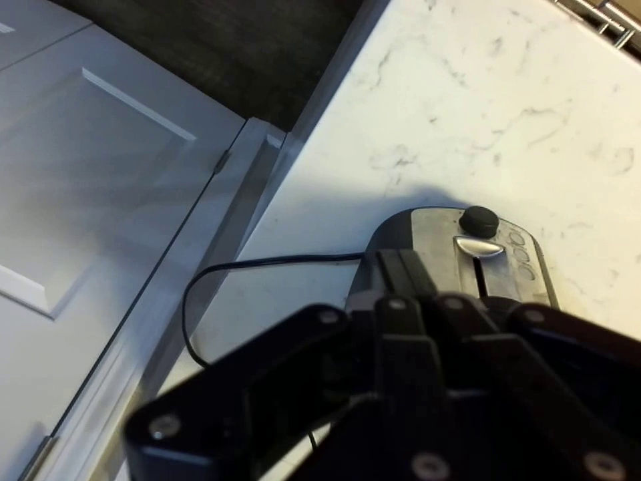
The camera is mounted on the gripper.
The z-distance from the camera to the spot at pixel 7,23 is 1128 mm.
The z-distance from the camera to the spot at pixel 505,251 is 380 mm.
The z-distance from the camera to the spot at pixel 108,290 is 794 mm.
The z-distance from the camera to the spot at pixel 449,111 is 376 mm.
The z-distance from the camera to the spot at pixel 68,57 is 1162 mm.
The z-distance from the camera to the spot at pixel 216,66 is 1346 mm.
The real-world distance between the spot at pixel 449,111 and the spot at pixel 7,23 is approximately 1189 mm.
